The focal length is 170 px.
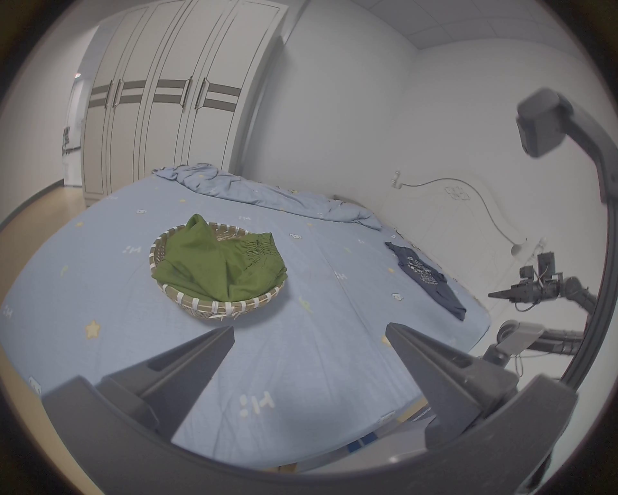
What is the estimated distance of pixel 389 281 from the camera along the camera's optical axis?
0.63 m

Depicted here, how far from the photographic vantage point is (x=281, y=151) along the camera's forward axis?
5.368 ft

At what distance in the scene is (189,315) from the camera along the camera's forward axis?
255 millimetres

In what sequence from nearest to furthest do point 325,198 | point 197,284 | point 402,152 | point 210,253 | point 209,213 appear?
point 197,284
point 210,253
point 209,213
point 325,198
point 402,152

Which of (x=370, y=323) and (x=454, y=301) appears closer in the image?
(x=370, y=323)

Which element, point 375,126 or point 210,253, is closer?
point 210,253

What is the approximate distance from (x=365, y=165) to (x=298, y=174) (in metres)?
0.88

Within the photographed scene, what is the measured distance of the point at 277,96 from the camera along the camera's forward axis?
50.69 inches

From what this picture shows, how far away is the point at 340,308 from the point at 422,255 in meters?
1.01

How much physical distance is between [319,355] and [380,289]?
0.36m

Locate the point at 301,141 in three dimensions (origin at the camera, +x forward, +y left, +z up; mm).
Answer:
(1618, 86, 1154)

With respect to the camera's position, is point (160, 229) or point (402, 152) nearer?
point (160, 229)

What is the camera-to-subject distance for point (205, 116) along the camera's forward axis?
2.913ft

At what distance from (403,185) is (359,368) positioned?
65.83 inches

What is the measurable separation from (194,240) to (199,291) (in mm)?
84

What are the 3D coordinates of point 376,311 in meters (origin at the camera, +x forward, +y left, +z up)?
(0.449, -0.196, -0.185)

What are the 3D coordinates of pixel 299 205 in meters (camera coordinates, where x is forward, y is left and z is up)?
(0.976, 0.057, 0.253)

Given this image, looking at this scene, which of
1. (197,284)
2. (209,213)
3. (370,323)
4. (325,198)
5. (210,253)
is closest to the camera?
(197,284)

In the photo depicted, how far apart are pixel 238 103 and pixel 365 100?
143.5 centimetres

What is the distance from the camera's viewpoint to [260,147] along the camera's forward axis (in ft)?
5.08

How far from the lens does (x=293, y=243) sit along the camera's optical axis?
24.69 inches

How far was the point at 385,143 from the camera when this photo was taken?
173.1cm

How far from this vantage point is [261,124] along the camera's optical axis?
1.42m
